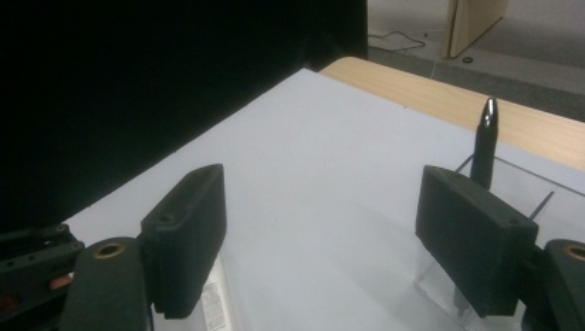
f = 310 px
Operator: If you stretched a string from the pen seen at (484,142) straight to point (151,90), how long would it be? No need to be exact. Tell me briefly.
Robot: 85 cm
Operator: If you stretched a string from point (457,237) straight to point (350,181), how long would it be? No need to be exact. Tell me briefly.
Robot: 25 cm
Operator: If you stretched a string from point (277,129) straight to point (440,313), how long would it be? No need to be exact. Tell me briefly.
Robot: 28 cm
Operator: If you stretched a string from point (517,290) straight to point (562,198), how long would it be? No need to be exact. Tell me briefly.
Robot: 14 cm
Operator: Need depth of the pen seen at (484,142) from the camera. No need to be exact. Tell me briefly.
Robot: Roughly 18 cm.
